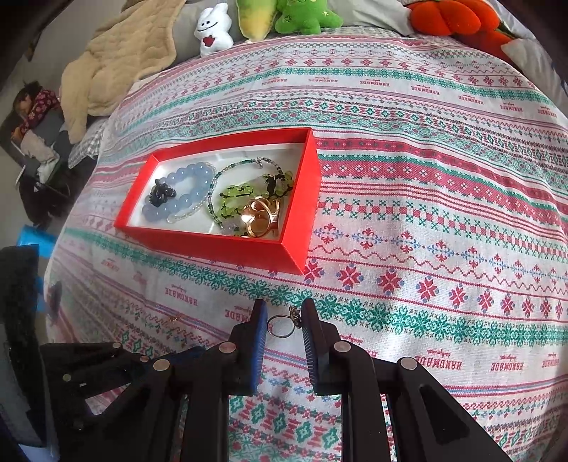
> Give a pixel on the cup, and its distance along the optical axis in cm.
I can't see the cup here.
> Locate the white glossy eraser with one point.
The camera can't see the white glossy eraser from here.
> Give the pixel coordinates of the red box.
[219, 245]
